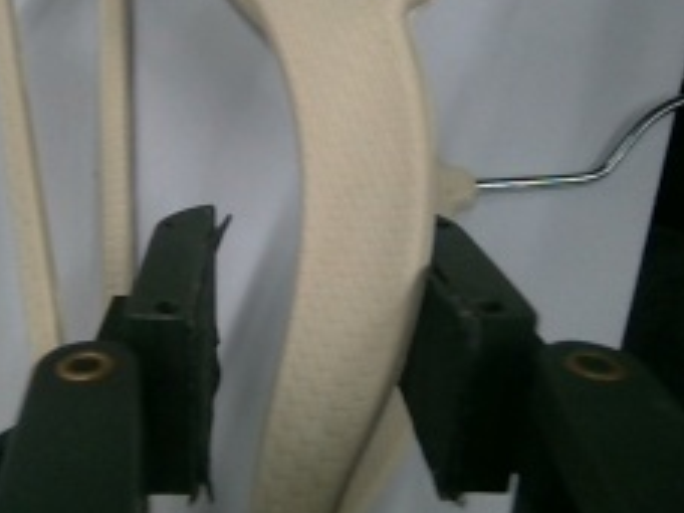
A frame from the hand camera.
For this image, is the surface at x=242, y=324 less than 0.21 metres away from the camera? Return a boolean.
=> True
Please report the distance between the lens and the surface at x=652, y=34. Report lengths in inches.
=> 6.1 inches
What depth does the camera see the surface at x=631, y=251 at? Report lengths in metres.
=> 0.139 metres
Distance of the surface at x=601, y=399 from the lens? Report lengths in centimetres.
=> 7.1 centimetres
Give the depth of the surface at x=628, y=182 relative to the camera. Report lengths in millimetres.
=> 144 millimetres
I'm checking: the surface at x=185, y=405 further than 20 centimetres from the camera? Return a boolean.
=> False
